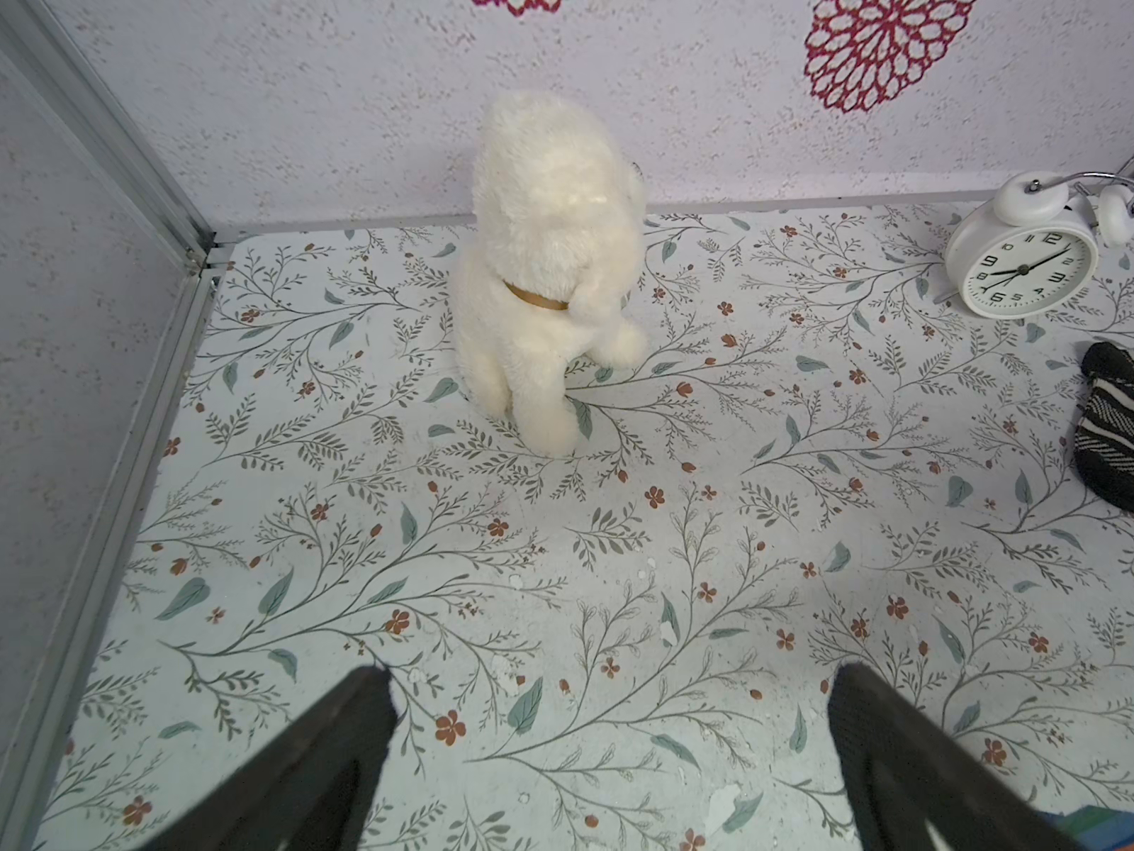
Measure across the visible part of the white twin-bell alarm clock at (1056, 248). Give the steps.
True size ≈ 11.6 cm
Endpoints: (1002, 186), (1086, 282)
Size in pixels = √((1086 − 1002)² + (282 − 186)²) = 128 px
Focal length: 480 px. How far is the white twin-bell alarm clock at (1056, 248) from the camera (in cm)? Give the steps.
Depth = focal length × true size / size in pixels = 480 × 11.6 / 128 = 43.5 cm
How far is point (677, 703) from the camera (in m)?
0.32
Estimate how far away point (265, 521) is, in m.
0.36
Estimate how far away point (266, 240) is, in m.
0.49
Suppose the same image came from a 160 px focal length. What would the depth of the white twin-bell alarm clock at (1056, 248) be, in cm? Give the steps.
Depth = focal length × true size / size in pixels = 160 × 11.6 / 128 = 14.5 cm
